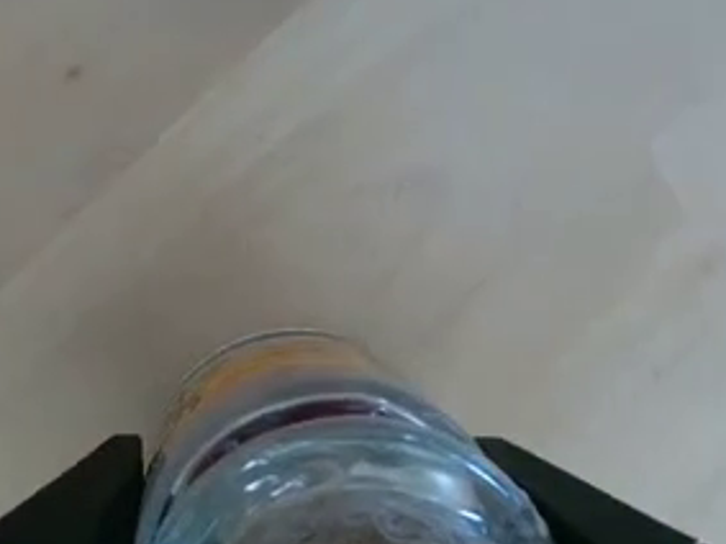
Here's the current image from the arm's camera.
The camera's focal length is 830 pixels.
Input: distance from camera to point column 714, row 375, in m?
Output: About 0.135 meters.
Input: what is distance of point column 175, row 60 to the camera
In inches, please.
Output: The camera is 4.5 inches from point column 175, row 60.
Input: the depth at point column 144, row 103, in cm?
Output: Its depth is about 11.3 centimeters.
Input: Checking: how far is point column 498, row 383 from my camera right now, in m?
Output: Looks like 0.128 meters.
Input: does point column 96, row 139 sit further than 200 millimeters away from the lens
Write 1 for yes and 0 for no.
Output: 0
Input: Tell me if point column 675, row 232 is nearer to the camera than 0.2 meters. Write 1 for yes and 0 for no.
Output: 1
